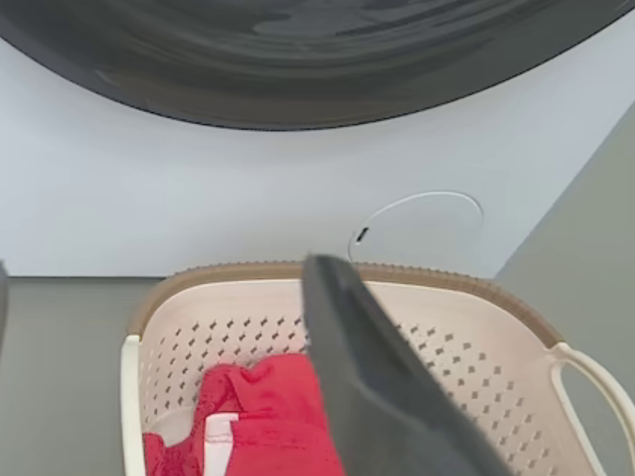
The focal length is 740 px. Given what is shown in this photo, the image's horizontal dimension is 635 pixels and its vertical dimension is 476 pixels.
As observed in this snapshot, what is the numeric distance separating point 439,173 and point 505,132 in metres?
0.057

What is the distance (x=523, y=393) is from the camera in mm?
554

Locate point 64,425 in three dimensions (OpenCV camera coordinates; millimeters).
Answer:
(-191, 144, 542)

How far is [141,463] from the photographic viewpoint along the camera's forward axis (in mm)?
384

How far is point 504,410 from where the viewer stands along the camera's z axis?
0.564 metres

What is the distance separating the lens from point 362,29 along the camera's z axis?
0.450 metres

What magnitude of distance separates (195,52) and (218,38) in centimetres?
1.5

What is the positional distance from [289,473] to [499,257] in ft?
1.117

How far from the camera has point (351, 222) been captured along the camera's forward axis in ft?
2.100

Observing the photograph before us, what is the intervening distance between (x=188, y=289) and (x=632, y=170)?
0.739 m

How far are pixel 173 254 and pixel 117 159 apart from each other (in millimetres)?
123

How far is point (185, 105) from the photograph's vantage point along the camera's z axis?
45.4 cm

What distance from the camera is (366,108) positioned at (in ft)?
1.589

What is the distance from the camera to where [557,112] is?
1.966ft

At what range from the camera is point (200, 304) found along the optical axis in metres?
0.510

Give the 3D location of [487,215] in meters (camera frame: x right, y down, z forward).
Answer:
(0.143, -0.020, 0.681)

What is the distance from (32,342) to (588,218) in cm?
65.5

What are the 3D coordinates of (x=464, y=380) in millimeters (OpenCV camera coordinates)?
(105, 105, 578)
